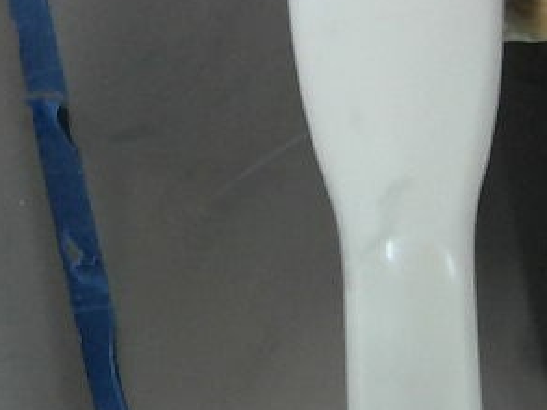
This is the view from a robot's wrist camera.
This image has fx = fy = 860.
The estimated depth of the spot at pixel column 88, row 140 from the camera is 23.6 cm.
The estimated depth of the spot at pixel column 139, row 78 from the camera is 23.7 cm.
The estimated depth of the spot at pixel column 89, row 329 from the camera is 23.0 cm.
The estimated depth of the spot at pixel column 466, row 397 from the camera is 13.8 cm.
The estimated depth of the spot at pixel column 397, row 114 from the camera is 14.7 cm.
